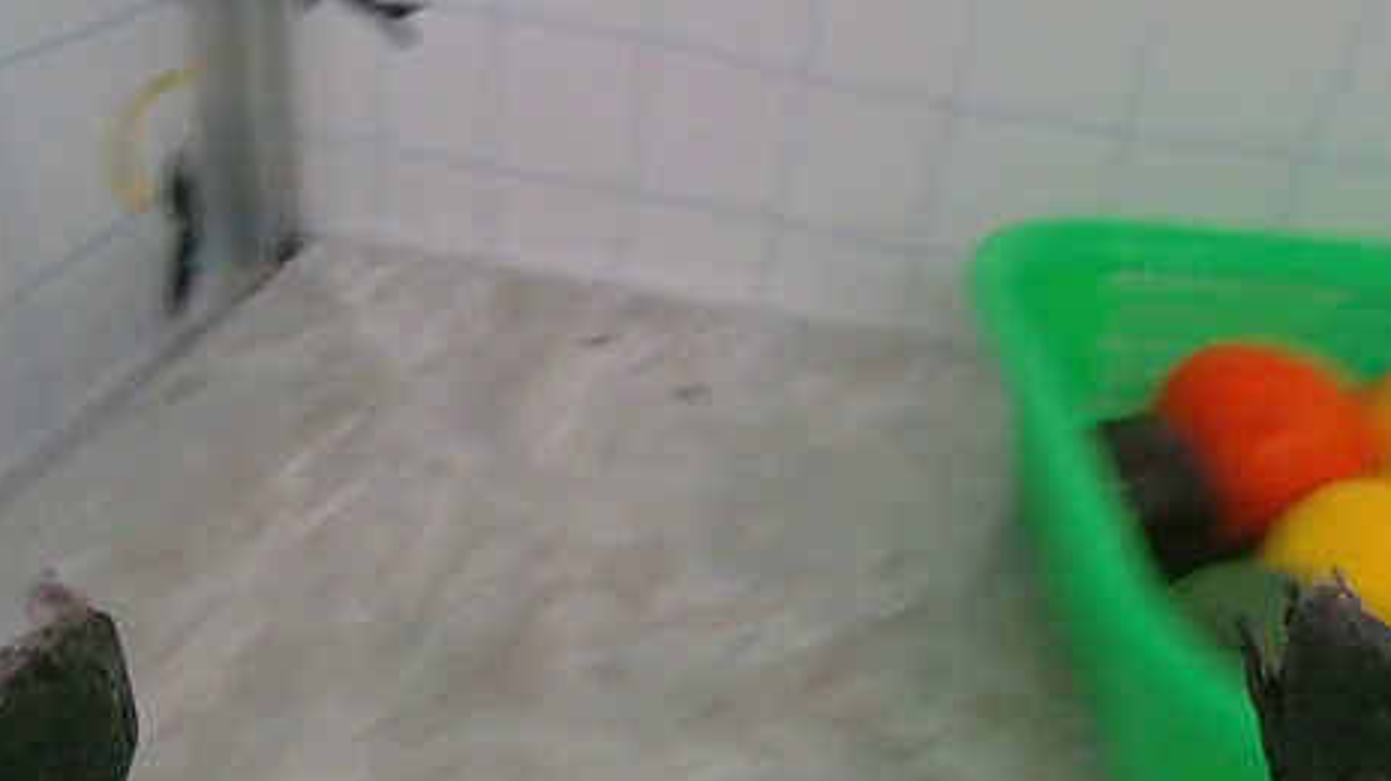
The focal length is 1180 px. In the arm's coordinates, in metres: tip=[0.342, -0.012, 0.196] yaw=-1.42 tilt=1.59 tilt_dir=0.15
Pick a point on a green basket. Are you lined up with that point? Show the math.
Green basket: at (1092, 304)
Where the gripper would land if it went straight down: below the image
Offset right in the image ≈ 0.162 m
Offset up in the image ≈ 0.318 m
Image right, in the arm's axes = (cos(yaw), sin(yaw)) = (cos(-1.42), sin(-1.42)) = (0.150, -0.989)
Image up, in the arm's axes = (-sin(yaw), cos(yaw)) = (0.989, 0.150)
Move = offset right × image right + offset up × image up = 0.162 × (0.150, -0.989) + 0.318 × (0.989, 0.150) = (0.339, -0.113) m
Goal = tip + move = (0.342, -0.012) + (0.339, -0.113) = (0.681, -0.125) m
Length of the move = √(0.339² + (-0.113)²) = 0.357 m
Lined up (within 0.02 m)? 0.357 ≥ 0.02, so no
